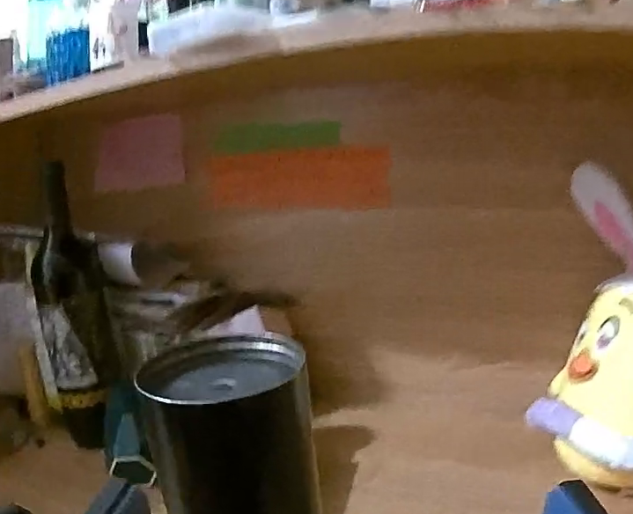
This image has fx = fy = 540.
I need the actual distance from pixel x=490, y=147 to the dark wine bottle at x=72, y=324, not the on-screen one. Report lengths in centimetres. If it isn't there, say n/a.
43
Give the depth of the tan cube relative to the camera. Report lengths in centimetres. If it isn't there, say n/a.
n/a
